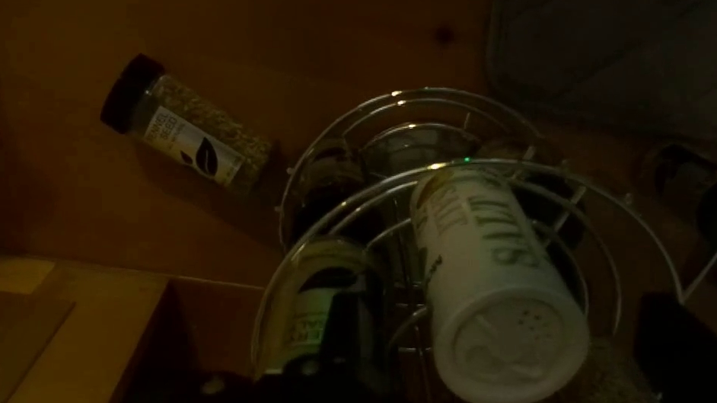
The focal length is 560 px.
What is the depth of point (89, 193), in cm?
36.2
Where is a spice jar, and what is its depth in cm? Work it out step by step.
Pixel: (155, 110)
Edge pixels: (172, 157), (203, 100)
Span in pixels = sqrt((203 - 172)^2 + (157 - 100)^2) = 65 px
True span: about 3.7 cm
Distance from the camera = focal length * true span / span in pixels = 560 * 3.7 / 65 = 31.9 cm
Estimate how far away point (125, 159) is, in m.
0.354
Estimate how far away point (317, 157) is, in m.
0.309
